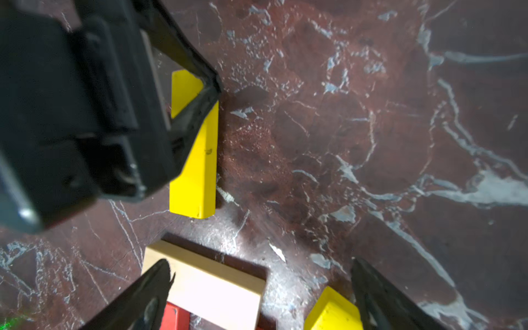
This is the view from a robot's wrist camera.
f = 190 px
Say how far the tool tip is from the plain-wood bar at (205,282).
Around 51 mm, I'd say.
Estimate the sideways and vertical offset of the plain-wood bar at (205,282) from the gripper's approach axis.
Shift 37 mm to the left and 33 mm down.
